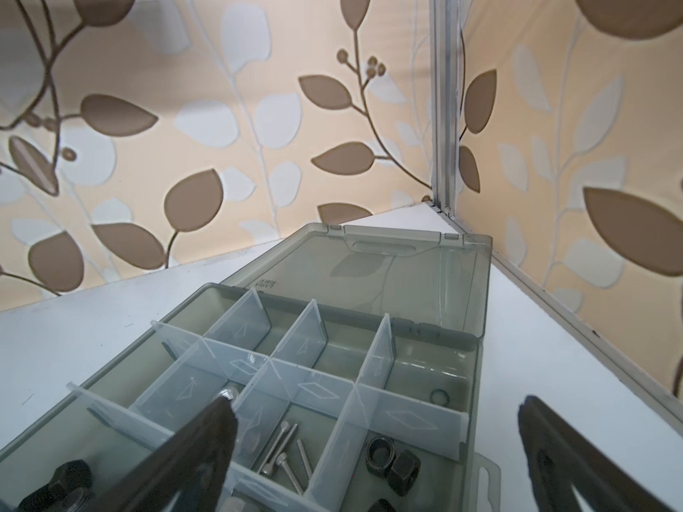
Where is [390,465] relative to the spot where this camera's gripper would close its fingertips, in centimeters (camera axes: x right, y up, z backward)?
(2.2, -8.1, -9.4)

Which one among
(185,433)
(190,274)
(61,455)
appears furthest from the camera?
(190,274)

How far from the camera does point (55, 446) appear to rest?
247 mm

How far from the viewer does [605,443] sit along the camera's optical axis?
0.174 metres

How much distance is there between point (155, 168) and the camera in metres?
0.461

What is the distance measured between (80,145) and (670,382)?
0.721 m

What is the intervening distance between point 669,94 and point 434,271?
244 millimetres

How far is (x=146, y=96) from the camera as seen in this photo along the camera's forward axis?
42.0 centimetres

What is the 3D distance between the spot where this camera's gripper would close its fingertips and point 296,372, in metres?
0.134

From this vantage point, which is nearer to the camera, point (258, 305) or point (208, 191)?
point (258, 305)

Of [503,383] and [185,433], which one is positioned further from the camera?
[503,383]

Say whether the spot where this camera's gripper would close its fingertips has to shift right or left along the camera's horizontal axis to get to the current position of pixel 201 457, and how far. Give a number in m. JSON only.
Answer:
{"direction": "left", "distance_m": 0.048}

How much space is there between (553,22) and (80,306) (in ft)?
2.196

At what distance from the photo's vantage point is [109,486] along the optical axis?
0.238m

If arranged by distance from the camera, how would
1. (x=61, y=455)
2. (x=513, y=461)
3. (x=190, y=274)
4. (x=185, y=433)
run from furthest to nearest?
(x=190, y=274)
(x=61, y=455)
(x=513, y=461)
(x=185, y=433)

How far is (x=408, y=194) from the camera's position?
0.546 m

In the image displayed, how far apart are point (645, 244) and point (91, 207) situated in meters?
0.681

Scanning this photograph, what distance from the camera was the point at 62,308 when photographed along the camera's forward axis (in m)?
0.461

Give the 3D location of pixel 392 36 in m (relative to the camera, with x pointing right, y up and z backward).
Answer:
(0.081, 0.317, -0.427)

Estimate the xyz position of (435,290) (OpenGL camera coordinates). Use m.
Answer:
(0.109, -0.037, -0.319)

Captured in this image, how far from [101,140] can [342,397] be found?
1.527ft

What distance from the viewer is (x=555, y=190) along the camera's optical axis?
30.5 centimetres

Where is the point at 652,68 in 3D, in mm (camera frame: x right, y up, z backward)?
(238, 135, -188)

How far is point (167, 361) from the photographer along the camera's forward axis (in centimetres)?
31.4

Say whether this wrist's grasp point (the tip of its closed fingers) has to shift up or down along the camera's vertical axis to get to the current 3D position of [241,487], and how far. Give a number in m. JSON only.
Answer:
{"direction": "down", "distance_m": 0.082}

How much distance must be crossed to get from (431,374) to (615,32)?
1.019 feet

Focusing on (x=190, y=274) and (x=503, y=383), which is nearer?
(x=503, y=383)
